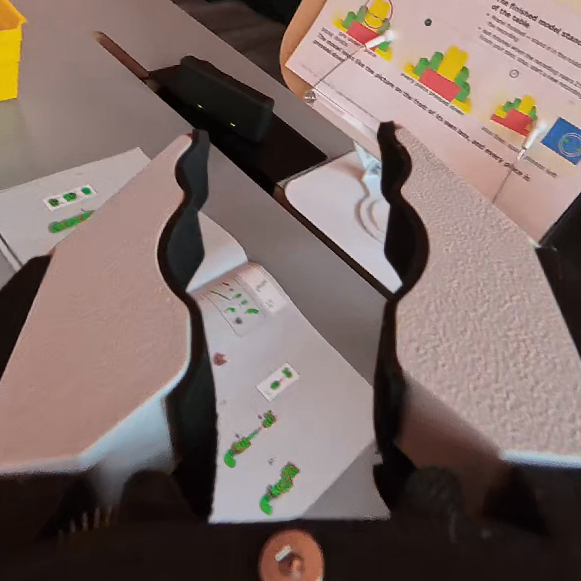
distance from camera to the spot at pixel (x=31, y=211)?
The depth is 514 mm.
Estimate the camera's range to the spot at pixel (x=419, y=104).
I'd estimate 447 mm.
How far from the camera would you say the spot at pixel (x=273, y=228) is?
Approximately 575 mm.
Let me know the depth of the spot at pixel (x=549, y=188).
That's 406 mm.
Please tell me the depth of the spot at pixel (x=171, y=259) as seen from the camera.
It's 96 mm away.
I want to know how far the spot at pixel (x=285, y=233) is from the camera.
Estimated at 575 mm.
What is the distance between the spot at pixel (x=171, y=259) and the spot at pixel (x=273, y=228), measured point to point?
Somewhere around 484 mm.
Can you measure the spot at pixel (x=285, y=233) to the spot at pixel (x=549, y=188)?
Looks like 264 mm.
